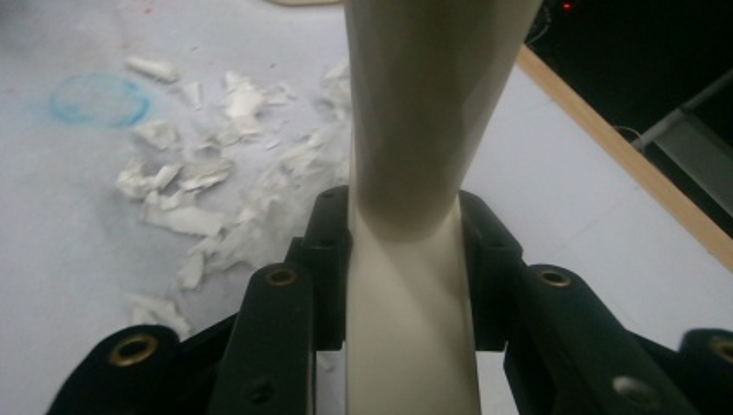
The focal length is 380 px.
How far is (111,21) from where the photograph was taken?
0.842 feet

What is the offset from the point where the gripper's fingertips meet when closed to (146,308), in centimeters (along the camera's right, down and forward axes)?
(-10.7, 3.9, 5.4)

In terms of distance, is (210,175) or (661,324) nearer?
(210,175)

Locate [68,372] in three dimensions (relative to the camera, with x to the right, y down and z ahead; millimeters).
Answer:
(-117, 65, 146)

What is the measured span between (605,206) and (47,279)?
0.383m

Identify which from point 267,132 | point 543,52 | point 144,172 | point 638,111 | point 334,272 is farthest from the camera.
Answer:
point 543,52

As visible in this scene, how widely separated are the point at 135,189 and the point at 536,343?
20.2 cm

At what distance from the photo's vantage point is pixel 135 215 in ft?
0.618

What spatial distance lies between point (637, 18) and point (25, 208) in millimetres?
1829

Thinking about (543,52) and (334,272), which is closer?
(334,272)

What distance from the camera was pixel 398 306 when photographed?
3.14 inches

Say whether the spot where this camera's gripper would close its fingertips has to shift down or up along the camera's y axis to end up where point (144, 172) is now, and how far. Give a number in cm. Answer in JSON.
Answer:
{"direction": "up", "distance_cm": 2.6}

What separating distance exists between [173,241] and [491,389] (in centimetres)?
18.2

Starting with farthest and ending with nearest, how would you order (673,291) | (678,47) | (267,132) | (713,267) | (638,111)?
(638,111), (678,47), (713,267), (673,291), (267,132)

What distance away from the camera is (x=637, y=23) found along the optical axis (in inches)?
54.79

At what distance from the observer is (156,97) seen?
0.233 m

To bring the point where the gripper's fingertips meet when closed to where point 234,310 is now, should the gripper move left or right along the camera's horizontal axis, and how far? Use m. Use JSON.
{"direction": "left", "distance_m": 0.072}

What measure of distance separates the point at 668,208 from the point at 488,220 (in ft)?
1.331

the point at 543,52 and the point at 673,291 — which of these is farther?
the point at 543,52

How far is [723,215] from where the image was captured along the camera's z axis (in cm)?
135.6

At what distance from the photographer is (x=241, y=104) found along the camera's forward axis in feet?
0.826

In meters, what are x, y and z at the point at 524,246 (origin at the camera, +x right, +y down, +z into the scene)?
(0.112, 0.028, 0.265)

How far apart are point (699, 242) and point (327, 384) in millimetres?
367

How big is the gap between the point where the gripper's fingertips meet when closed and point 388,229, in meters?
0.023

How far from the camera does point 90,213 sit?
18.2 cm

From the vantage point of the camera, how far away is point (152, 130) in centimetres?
21.9

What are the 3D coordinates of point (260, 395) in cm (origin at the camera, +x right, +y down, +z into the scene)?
(-1.4, 2.5, 4.9)
